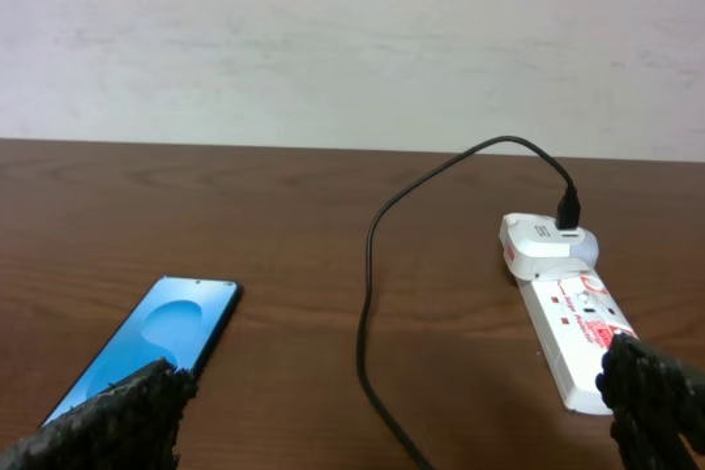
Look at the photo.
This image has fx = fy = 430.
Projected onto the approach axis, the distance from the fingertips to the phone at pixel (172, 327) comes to 19 centimetres.
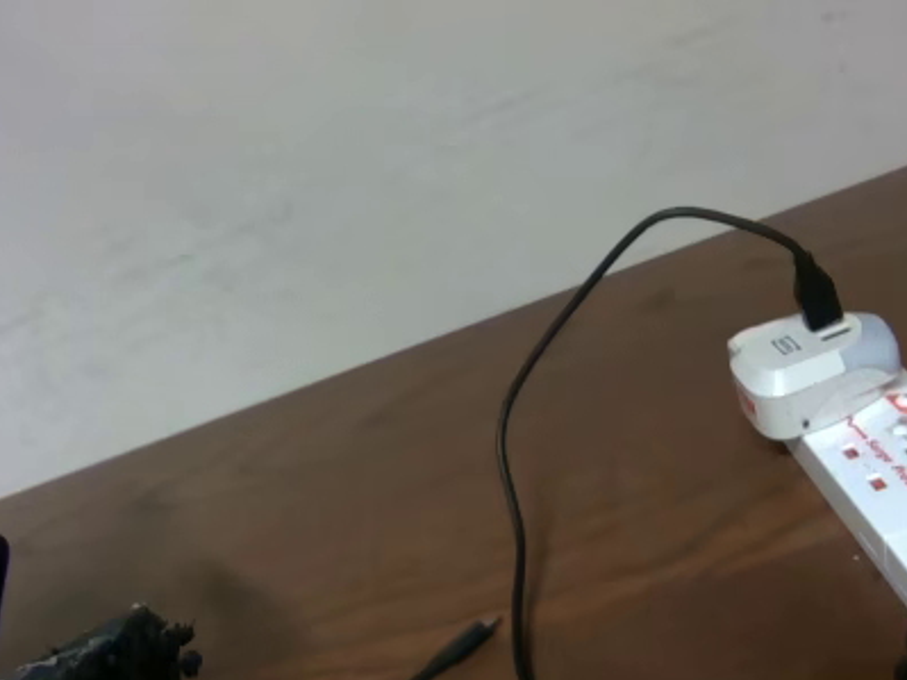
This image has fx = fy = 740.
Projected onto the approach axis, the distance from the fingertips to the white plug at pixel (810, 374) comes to 24 centimetres.
